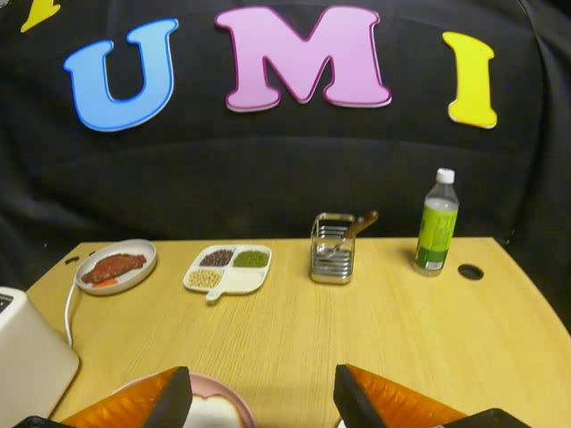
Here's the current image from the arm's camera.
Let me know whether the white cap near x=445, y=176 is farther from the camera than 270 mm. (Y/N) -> Y.
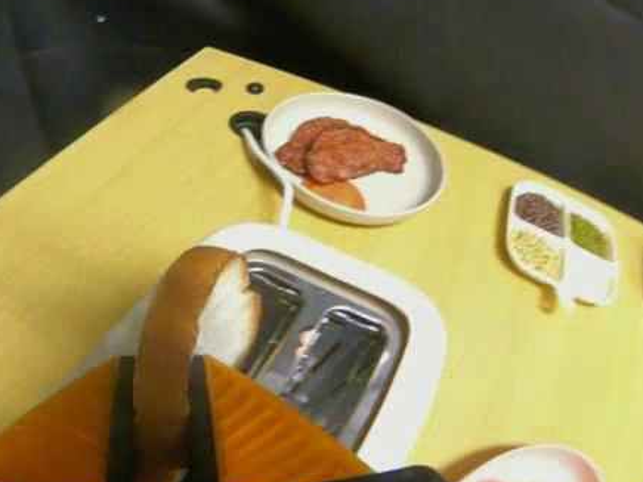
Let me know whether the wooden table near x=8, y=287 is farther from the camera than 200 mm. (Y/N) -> Y.
